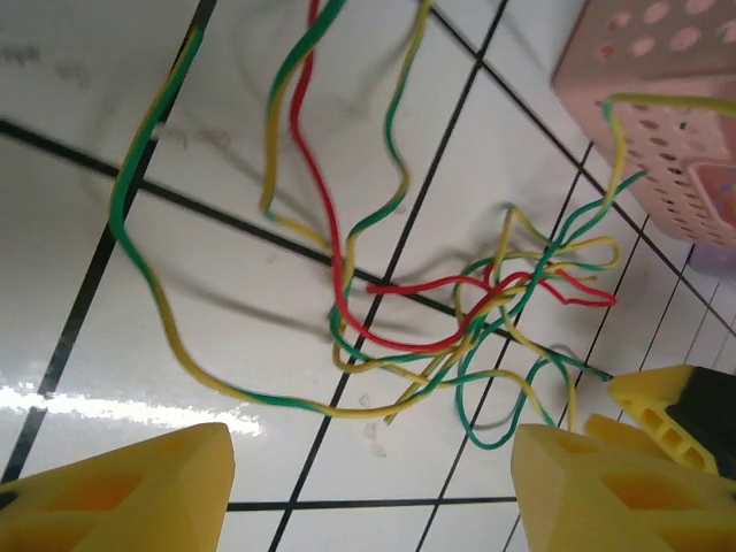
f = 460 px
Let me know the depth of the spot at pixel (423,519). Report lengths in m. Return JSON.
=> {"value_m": 0.247}
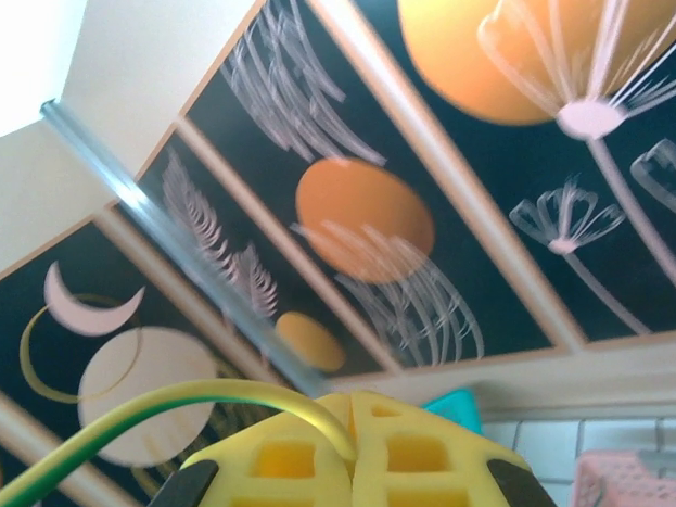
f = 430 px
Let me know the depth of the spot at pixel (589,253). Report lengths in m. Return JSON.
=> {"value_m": 0.511}
